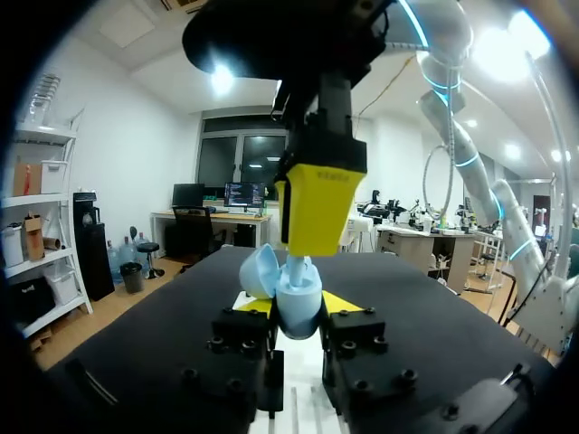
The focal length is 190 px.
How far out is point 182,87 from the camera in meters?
1.686

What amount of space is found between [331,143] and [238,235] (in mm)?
2286

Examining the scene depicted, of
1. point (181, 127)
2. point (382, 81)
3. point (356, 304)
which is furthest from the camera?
point (181, 127)

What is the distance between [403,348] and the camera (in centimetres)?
18.6

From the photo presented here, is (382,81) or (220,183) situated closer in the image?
(382,81)

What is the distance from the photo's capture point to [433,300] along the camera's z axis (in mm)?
304

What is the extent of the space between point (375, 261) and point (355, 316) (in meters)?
0.577

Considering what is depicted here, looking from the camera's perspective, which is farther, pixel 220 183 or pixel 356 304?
pixel 220 183

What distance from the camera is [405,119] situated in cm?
243.8

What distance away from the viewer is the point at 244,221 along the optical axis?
195.5 centimetres

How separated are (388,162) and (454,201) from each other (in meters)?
1.438

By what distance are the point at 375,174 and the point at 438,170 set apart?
3.949 ft

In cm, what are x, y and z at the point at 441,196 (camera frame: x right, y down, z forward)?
(240.5, -40.6, 250.1)

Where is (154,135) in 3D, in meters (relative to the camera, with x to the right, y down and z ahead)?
(-1.954, -1.167, 1.841)

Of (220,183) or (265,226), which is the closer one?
(265,226)

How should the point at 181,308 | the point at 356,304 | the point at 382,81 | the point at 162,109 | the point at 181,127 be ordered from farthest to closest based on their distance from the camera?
1. the point at 181,127
2. the point at 162,109
3. the point at 382,81
4. the point at 356,304
5. the point at 181,308

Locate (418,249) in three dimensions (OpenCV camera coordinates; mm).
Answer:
(1031, 241, 1385)

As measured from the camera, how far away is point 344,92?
0.072 m

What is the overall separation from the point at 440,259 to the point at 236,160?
307.3cm

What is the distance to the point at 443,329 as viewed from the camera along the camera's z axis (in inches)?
7.96

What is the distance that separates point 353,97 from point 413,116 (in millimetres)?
1115

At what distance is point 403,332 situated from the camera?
8.75 inches

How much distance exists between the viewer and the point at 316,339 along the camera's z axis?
0.720ft
